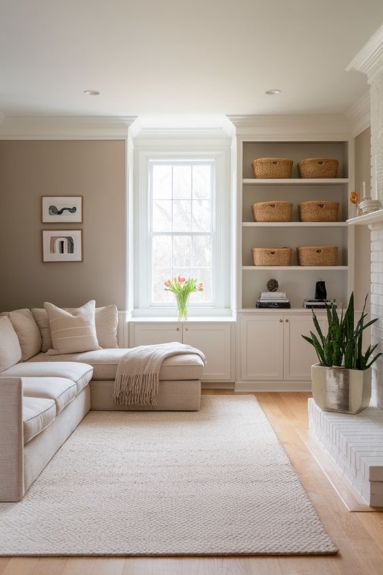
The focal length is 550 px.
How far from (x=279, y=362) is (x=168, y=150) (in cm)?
256

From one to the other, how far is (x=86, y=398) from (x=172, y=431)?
828 mm

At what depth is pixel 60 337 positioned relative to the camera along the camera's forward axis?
4.88 m

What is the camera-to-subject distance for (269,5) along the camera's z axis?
10.1ft

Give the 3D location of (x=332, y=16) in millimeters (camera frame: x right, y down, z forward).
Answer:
(821, -1574, 3229)

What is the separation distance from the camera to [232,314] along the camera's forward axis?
19.5ft

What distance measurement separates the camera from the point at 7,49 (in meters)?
3.74

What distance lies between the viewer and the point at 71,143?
5.55 meters

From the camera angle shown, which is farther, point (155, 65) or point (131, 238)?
point (131, 238)

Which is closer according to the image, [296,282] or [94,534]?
[94,534]

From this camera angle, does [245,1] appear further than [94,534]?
Yes

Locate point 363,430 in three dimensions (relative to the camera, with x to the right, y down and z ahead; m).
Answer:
(1.03, 0.85, 3.31)

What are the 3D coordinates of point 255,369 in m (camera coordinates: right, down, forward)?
(0.63, 0.81, 5.47)

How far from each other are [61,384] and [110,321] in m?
1.61

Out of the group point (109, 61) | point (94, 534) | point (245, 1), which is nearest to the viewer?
point (94, 534)

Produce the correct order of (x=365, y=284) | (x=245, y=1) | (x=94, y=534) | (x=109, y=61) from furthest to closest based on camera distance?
(x=365, y=284), (x=109, y=61), (x=245, y=1), (x=94, y=534)

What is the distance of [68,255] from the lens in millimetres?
5564

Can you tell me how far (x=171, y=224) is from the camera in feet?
20.0

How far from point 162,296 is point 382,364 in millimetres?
2844

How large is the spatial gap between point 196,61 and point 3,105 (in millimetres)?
2025

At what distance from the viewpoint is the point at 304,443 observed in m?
3.82

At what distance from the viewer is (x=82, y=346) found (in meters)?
4.90

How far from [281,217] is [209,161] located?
3.75 ft
